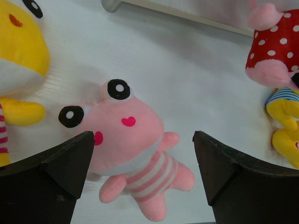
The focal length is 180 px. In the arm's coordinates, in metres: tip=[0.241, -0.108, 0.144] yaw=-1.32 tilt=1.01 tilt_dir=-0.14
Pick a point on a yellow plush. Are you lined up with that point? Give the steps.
Yellow plush: pixel (21, 51)
Spot straight below the gripper: (116, 129)
Offset right in the image ≈ -0.088 m
Offset up in the image ≈ 0.073 m
Image right, in the arm's axes = (cos(yaw), sin(yaw)) = (cos(-1.32), sin(-1.32)) = (0.248, -0.969)
Image up, in the arm's axes = (-sin(yaw), cos(yaw)) = (0.969, 0.248)
Move = offset right * image right + offset up * image up = -0.088 * (0.248, -0.969) + 0.073 * (0.969, 0.248) = (0.049, 0.103) m
Target = tip + move = (0.241, -0.108) + (0.049, 0.103) = (0.290, -0.005) m
Distance to move = sqrt(0.049^2 + 0.103^2) = 0.114 m
Lined up (within 0.02 m)? 0.114 >= 0.02, so no
